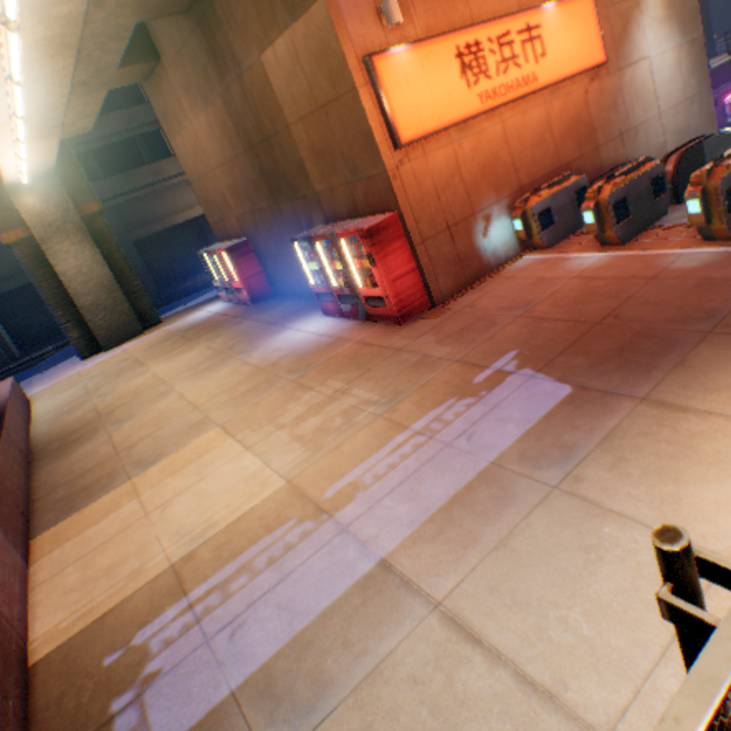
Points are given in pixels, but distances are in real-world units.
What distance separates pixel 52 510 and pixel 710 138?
1445 cm

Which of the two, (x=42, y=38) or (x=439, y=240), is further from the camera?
(x=439, y=240)

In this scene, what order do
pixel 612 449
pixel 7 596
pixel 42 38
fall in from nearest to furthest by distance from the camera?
pixel 612 449 → pixel 7 596 → pixel 42 38

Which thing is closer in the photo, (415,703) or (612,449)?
(415,703)

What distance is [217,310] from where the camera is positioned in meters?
19.3

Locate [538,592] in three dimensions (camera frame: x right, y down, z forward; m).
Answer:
(1.30, 1.67, 3.99)

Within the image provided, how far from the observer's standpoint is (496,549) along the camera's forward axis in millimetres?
4507

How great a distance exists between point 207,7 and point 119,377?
9.80 m

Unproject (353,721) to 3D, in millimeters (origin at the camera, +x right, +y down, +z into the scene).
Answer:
(-63, 2356, 3761)

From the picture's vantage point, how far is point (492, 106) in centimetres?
1031

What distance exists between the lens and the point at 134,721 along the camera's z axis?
4547 mm

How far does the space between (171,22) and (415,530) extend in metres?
14.6

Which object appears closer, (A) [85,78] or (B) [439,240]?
(B) [439,240]

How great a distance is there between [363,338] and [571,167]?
668 centimetres

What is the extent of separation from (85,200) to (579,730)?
20984 mm

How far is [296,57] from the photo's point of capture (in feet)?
32.5

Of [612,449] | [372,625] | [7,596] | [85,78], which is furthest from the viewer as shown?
[85,78]

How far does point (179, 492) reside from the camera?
776 cm

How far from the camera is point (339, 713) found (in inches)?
152

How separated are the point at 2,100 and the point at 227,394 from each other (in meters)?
6.35

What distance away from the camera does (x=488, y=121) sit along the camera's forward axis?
10.6 meters

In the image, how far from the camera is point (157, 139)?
99.6ft

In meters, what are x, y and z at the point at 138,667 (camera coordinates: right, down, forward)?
(-1.98, 2.63, 5.06)
